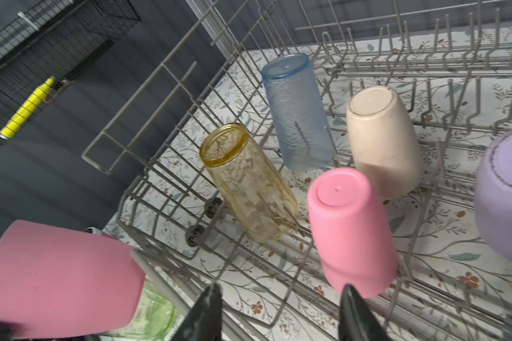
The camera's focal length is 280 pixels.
Prompt: Suppose I mirror this picture across its horizontal axis. Would the beige tumbler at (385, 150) then appear on the left or right?
Response: right

Prompt: Someone directly behind the camera, looking where it looks, wants to face the beige tumbler. Should they turn left or right?
Response: right

